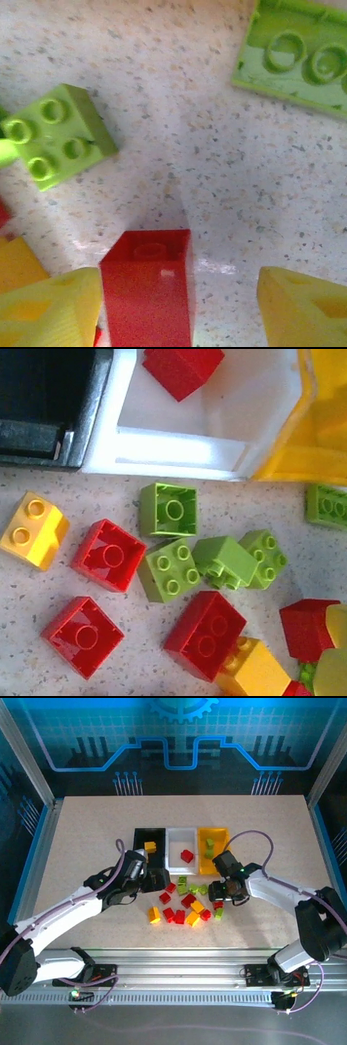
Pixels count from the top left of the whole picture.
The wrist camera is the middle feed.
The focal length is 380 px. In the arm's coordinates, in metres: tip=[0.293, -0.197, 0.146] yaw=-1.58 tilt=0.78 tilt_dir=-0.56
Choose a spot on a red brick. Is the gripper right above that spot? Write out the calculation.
Red brick: pixel (182, 357)
Going straight down, the gripper lands at: (16, 625)
Gap right in the image ≈ 0.088 m
Gap up in the image ≈ 0.169 m
Image right, in the arm's axes = (cos(yaw), sin(yaw)) = (cos(-1.58), sin(-1.58)) = (-0.009, -1.000)
Image up, in the arm's axes = (-sin(yaw), cos(yaw)) = (1.000, -0.009)
Move = gap right · image right + gap up · image up = 0.088 · (-0.009, -1.000) + 0.169 · (1.000, -0.009) = (0.168, -0.090) m
New position = tip + move = (0.293, -0.197) + (0.168, -0.090) = (0.461, -0.287) m
Length of the move = √(0.168² + (-0.090)²) = 0.191 m
Lined up (within 0.02 m)? 0.191 ≥ 0.02, so no
